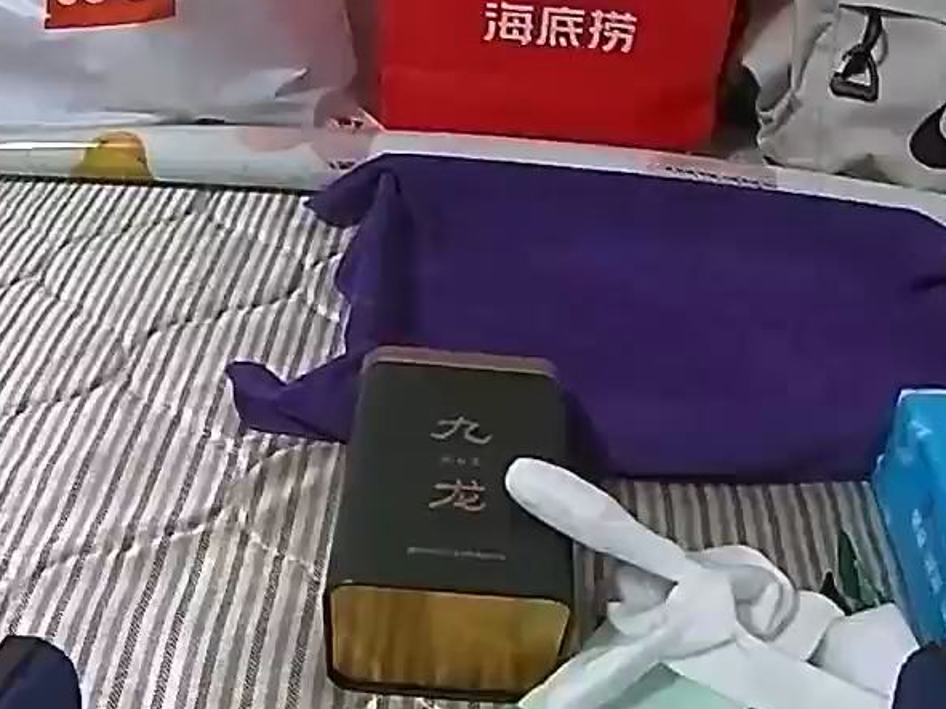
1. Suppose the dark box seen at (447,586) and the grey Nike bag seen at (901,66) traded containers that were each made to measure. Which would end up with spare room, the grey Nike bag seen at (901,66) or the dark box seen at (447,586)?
the dark box
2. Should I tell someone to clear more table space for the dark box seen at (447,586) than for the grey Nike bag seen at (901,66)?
no
